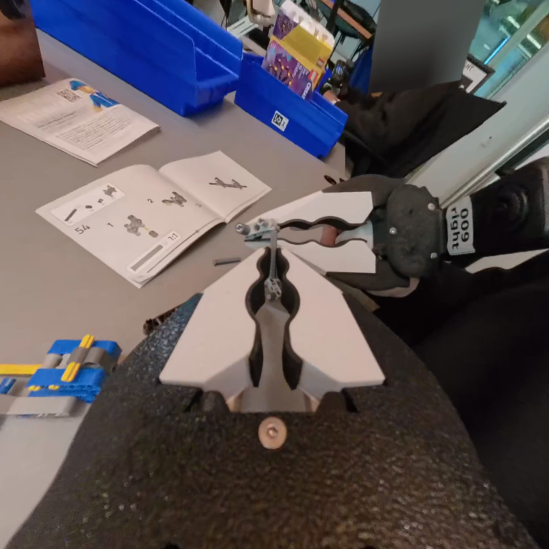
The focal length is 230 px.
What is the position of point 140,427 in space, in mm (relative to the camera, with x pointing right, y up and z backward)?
(-32, -36, -54)

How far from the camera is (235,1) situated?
3.412 meters

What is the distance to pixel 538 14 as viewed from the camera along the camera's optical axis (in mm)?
2950

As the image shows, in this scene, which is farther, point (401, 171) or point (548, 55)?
point (548, 55)

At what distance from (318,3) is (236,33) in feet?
6.138

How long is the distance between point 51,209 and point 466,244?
32.2cm

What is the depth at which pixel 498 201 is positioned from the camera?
0.135m

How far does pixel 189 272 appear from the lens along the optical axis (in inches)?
8.52

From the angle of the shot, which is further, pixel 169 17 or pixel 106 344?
pixel 169 17

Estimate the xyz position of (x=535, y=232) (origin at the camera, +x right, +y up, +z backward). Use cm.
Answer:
(12.9, 2.1, -11.4)

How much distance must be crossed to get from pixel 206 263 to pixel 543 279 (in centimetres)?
32.2

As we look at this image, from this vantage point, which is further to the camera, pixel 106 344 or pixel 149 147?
pixel 149 147

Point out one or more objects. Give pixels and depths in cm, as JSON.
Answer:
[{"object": "short dark axle", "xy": [226, 261], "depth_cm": 24.1}, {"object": "light grey connector", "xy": [258, 229], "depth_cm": 15.5}, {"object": "desk", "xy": [44, 279], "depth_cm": 16.1}, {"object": "open instruction booklet", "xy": [148, 216], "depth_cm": 21.7}, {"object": "closed leaflet", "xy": [77, 119], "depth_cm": 25.9}]

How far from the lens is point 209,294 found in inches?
3.79

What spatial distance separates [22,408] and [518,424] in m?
0.297

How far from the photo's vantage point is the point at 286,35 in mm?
515

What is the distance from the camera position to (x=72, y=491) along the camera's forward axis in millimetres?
45

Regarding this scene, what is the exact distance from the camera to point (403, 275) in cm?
18.1
